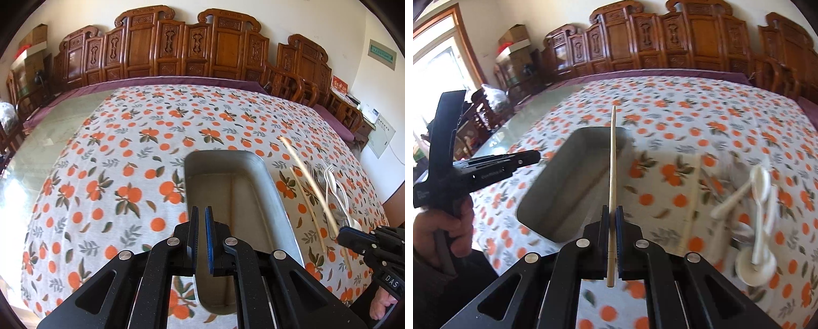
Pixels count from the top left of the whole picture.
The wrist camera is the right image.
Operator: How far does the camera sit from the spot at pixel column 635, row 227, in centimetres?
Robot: 9.6 centimetres
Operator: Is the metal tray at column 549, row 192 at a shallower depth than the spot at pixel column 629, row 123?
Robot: Yes
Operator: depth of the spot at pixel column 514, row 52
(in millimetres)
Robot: 1312 millimetres
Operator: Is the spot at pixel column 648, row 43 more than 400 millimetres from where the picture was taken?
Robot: Yes
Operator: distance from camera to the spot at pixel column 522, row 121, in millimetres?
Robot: 648 millimetres
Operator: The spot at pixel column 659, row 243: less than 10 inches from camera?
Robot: Yes
